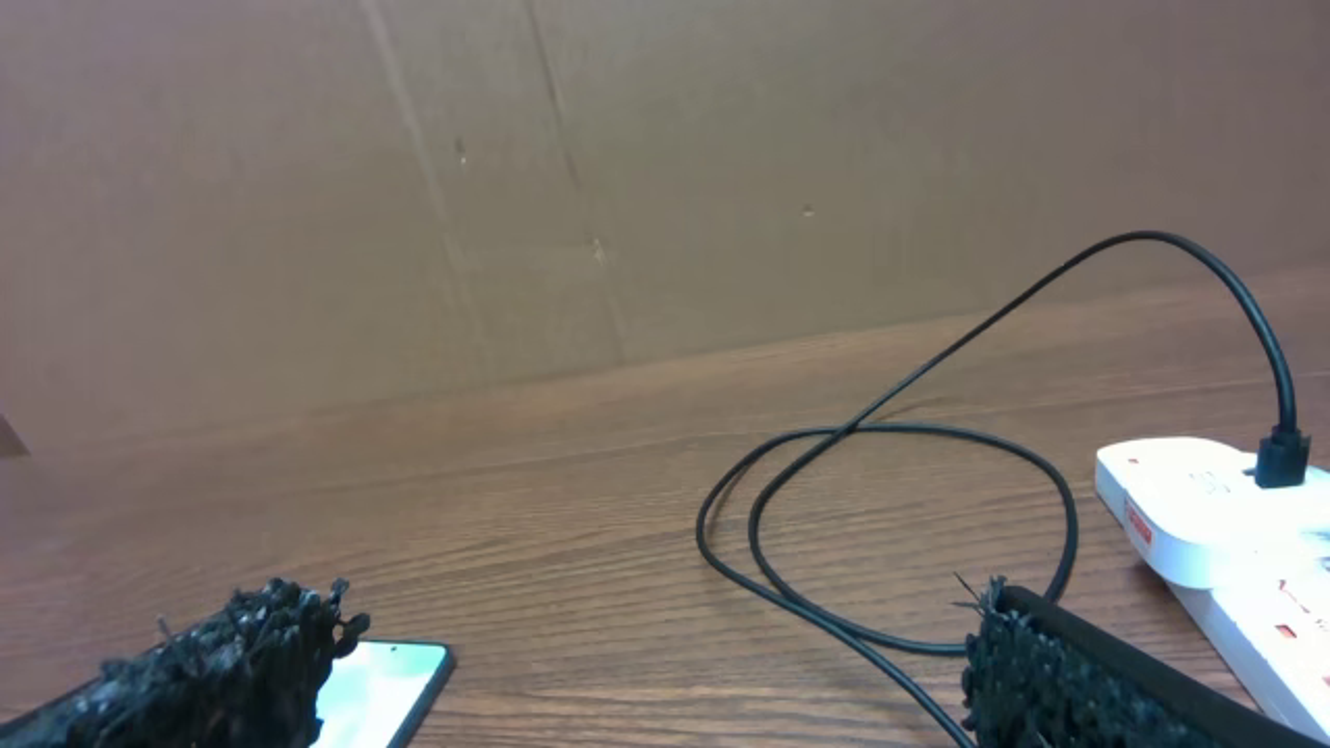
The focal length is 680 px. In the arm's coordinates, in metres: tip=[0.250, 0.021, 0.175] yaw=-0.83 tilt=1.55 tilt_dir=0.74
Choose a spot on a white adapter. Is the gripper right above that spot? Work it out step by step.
White adapter: at (1231, 537)
Where the gripper would land: below the picture
Offset right in the picture ≈ 0.189 m
Offset up in the picture ≈ 0.132 m
Picture right, in the arm's axes = (cos(yaw), sin(yaw)) = (cos(-0.83), sin(-0.83)) = (0.675, -0.738)
Picture up, in the arm's axes = (-sin(yaw), cos(yaw)) = (0.738, 0.675)
Move = offset right × picture right + offset up × picture up = 0.189 × (0.675, -0.738) + 0.132 × (0.738, 0.675) = (0.225, -0.050) m
New position = tip + move = (0.250, 0.021) + (0.225, -0.050) = (0.475, -0.029) m
Distance to move = √(0.225² + (-0.050)²) = 0.230 m
Lined up (within 0.02 m)? 0.230 ≥ 0.02, so no
